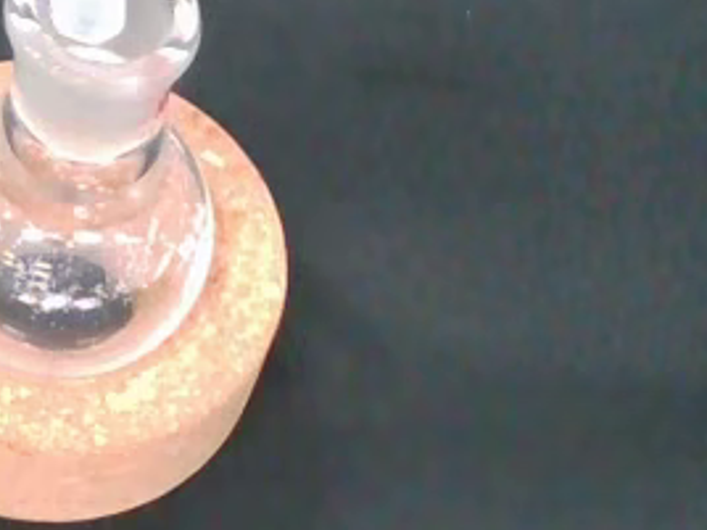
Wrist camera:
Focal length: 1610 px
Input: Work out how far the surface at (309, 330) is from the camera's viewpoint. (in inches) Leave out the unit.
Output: 12.0
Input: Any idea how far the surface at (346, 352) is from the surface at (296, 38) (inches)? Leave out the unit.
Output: 2.9
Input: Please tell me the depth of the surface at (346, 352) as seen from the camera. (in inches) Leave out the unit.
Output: 11.9
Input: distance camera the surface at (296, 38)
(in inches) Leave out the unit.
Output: 13.3
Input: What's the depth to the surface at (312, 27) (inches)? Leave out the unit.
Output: 13.4
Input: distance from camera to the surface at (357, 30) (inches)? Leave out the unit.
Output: 13.5
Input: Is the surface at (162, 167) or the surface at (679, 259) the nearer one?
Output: surface at (162, 167)
